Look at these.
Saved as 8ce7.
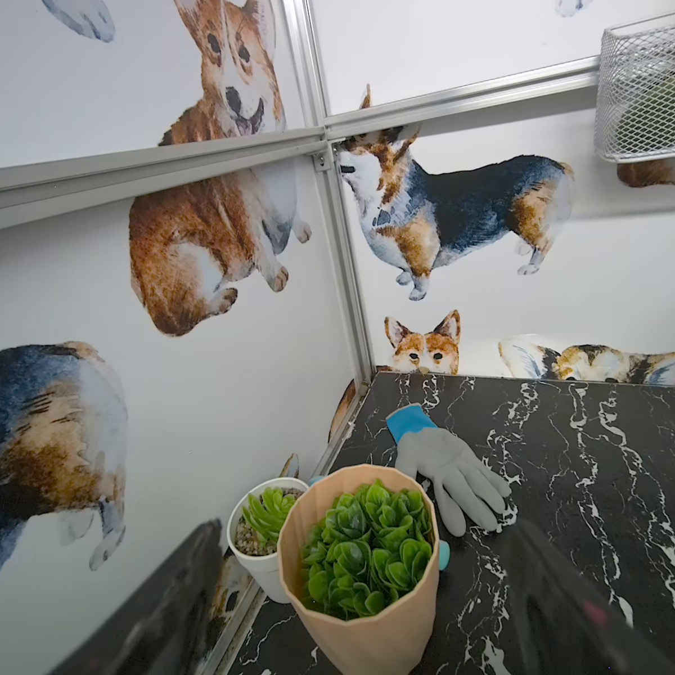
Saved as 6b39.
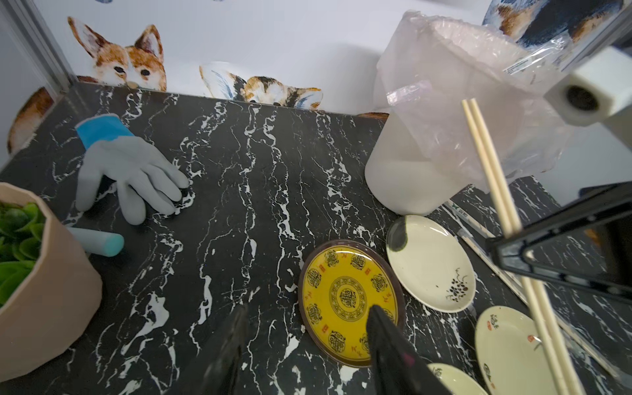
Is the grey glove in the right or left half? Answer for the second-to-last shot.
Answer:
Right
